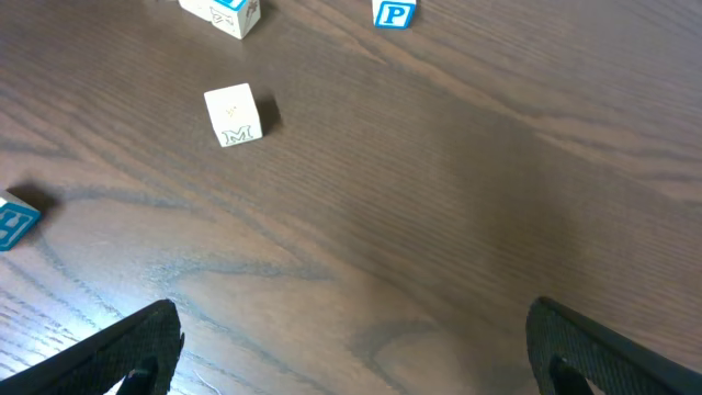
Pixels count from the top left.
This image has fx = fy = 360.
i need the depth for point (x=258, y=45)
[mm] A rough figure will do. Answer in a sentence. By my estimate, point (x=258, y=45) is 289 mm from the camera.
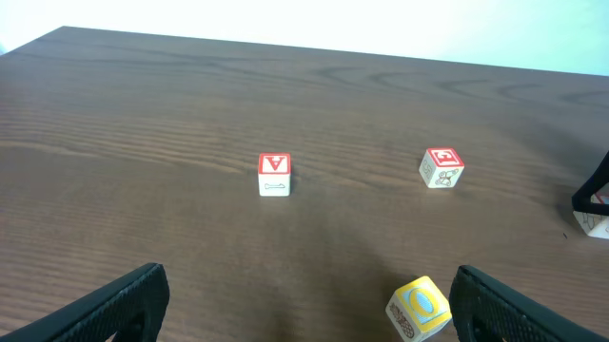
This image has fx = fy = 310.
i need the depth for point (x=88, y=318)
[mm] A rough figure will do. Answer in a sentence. By my estimate, point (x=88, y=318) is 63 mm from the camera.
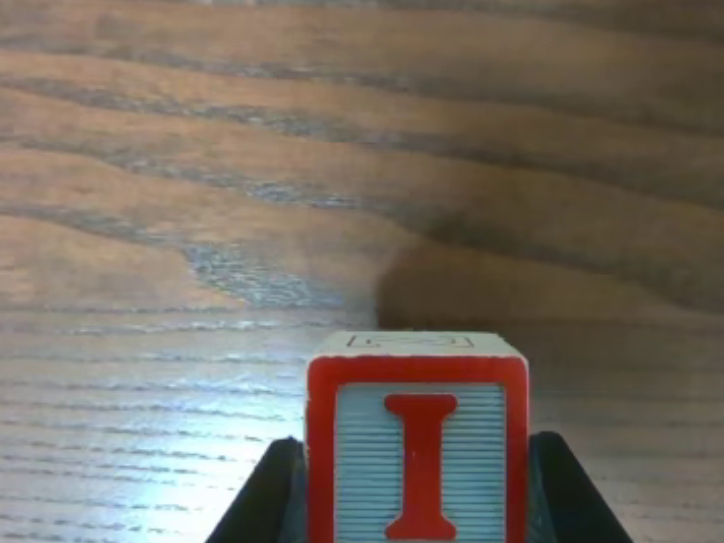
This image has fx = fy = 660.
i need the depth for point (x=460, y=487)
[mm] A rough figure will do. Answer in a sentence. By my estimate, point (x=460, y=487) is 85 mm from the camera.
